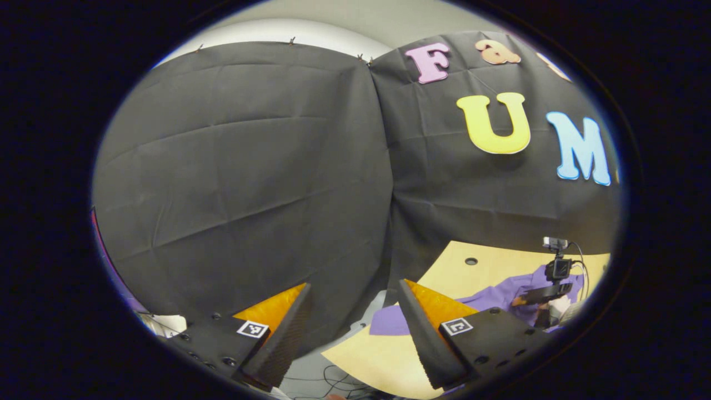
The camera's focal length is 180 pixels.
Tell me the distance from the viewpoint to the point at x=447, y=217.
867mm

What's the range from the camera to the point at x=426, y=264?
1011mm

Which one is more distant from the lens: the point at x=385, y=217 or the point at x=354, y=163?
The point at x=385, y=217

